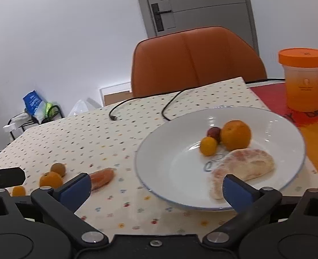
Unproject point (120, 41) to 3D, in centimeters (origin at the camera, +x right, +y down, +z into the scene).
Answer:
(-31.4, -72.4, 164.0)

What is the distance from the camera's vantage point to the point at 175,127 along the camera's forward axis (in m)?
0.325

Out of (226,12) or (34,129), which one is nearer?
(34,129)

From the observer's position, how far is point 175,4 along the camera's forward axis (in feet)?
4.823

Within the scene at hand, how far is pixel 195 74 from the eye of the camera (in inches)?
28.31

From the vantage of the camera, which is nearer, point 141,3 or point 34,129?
point 34,129

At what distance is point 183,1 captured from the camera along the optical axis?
145.3cm

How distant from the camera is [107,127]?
47.1cm

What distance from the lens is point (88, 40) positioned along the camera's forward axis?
1648mm

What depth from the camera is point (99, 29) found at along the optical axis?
1602 millimetres

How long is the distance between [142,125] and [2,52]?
7.291 feet

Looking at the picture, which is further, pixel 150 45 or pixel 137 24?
pixel 137 24

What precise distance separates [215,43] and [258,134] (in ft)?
1.728

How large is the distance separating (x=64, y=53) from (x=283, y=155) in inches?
75.82

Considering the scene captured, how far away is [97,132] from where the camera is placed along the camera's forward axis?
45.9 centimetres

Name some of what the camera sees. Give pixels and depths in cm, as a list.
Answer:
- orange chair [195, 58]: 71.3 cm
- big peeled segment [244, 164]: 22.7 cm
- orange-lidded cup [303, 78]: 30.4 cm

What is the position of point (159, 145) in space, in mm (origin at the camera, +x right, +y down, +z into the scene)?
(1, 22, 298)

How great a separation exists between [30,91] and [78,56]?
689 mm
